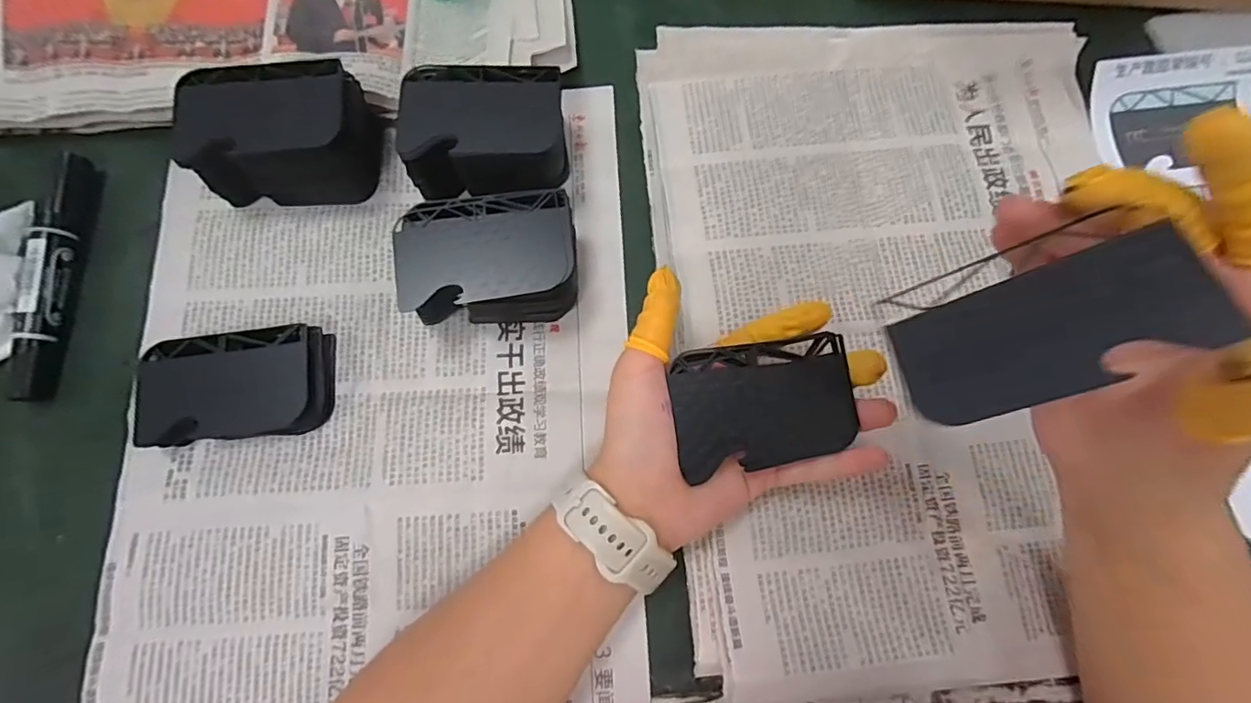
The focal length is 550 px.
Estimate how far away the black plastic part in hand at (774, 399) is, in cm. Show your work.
Edge pixels: (674, 421), (853, 391)
True size ≈ 8.5 cm
Size in pixels = √((853 − 674)² + (421 − 391)²) = 181 px
Distance = focal length × true size ÷ size in pixels = 550 × 8.5 ÷ 181 = 25.8 cm
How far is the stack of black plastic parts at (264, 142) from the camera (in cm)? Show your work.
Edge pixels: (170, 136), (382, 135)
True size ≈ 11.6 cm
Size in pixels = √((382 − 170)² + (136 − 135)²) = 212 px
Distance = focal length × true size ÷ size in pixels = 550 × 11.6 ÷ 212 = 30.1 cm
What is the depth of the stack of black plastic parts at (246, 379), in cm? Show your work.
Edge pixels: (134, 395), (335, 375)
True size ≈ 10.6 cm
Size in pixels = √((335 − 134)² + (395 − 375)²) = 202 px
Distance = focal length × true size ÷ size in pixels = 550 × 10.6 ÷ 202 = 28.9 cm
